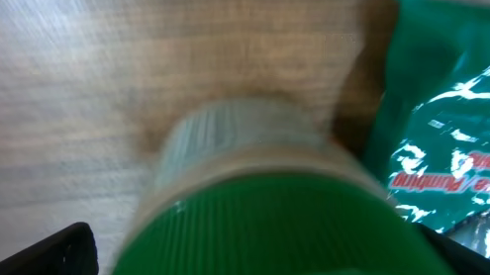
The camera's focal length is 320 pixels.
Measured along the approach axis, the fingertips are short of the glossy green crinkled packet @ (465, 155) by 0.023 metres.
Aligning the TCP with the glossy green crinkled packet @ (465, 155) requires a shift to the right.
